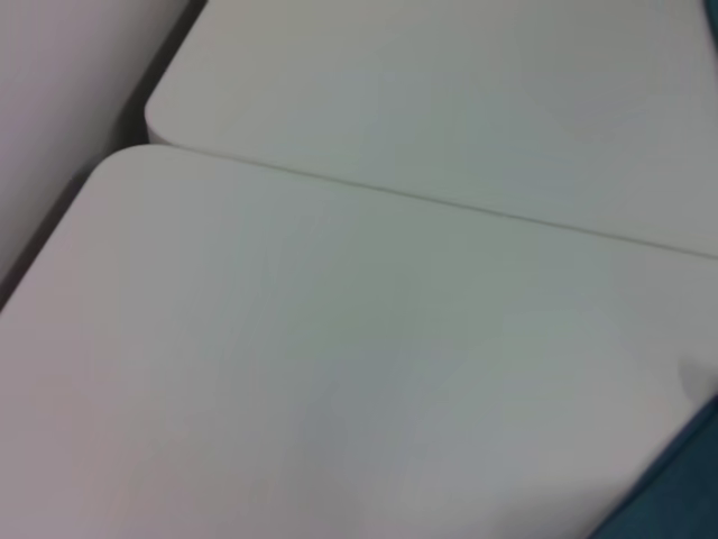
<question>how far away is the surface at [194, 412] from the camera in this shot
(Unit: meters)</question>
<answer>Somewhere near 0.258m.</answer>
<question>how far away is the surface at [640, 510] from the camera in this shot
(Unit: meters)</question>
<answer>Somewhere near 0.251m.</answer>
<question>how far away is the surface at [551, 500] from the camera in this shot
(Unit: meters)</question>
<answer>Somewhere near 0.251m.</answer>
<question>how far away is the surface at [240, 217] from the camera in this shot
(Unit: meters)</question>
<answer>Somewhere near 0.324m.</answer>
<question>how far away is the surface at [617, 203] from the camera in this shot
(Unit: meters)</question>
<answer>Somewhere near 0.358m.</answer>
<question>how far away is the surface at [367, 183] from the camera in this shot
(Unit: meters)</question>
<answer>Somewhere near 0.348m.</answer>
